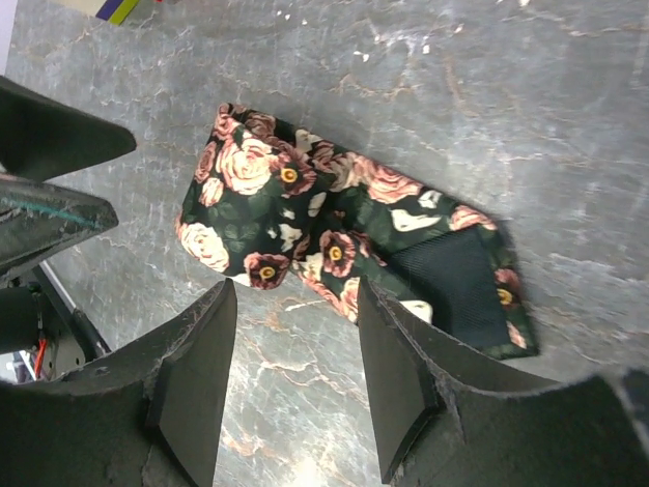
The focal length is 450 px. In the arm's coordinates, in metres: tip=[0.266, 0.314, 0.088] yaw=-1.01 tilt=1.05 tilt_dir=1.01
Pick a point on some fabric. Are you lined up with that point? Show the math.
Fabric: pixel (298, 207)
Spot straight below the gripper: (393, 277)
Gap right in the picture: about -0.029 m
Gap up in the picture: about 0.031 m
Picture right, in the arm's axes = (cos(yaw), sin(yaw)) = (cos(-1.01), sin(-1.01)) = (0.532, -0.847)
Picture up, in the arm's axes = (-sin(yaw), cos(yaw)) = (0.847, 0.532)
Move = gap right * picture right + gap up * picture up = -0.029 * (0.532, -0.847) + 0.031 * (0.847, 0.532) = (0.011, 0.041) m
Target = tip + move = (0.266, 0.314) + (0.011, 0.041) = (0.277, 0.355) m
Length of the move = sqrt(0.011^2 + 0.041^2) = 0.042 m
Lined up (within 0.02 m)? 0.042 >= 0.02, so no
